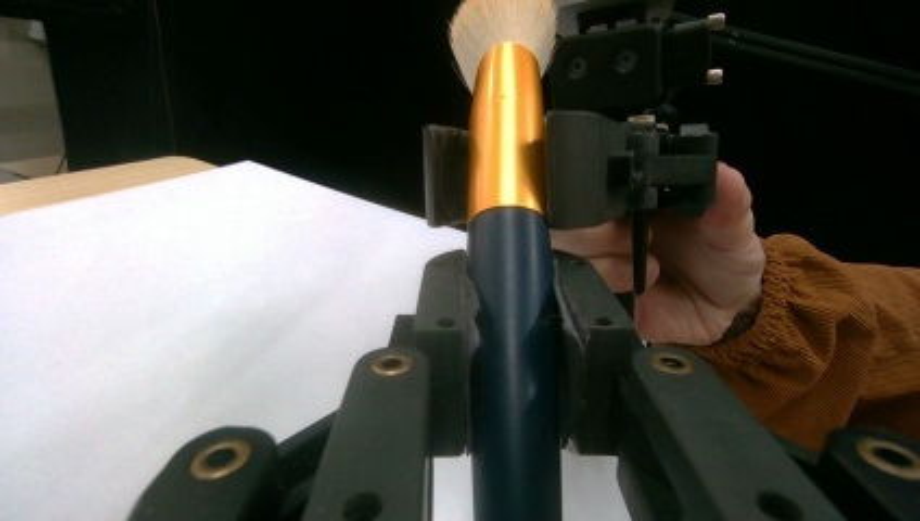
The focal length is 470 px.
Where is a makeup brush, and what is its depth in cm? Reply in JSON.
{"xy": [502, 29], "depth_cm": 10.4}
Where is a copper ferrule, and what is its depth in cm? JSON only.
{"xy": [506, 113], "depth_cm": 9.4}
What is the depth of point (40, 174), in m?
1.46
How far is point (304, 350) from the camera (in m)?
0.30
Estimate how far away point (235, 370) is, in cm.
26.8
